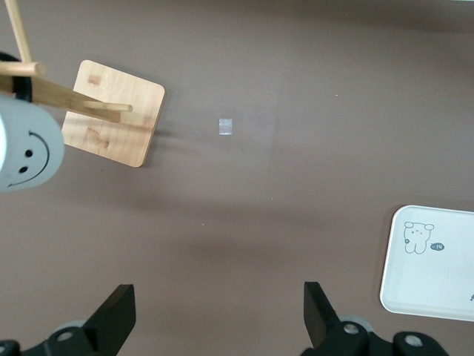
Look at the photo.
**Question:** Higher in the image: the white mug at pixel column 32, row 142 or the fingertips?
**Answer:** The white mug at pixel column 32, row 142.

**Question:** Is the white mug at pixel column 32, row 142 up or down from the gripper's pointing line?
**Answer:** Up.

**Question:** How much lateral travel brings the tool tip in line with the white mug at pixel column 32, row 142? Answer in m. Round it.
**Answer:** Left: 0.17 m.

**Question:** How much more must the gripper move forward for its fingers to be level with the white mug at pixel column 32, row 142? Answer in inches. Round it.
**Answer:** 3 in.

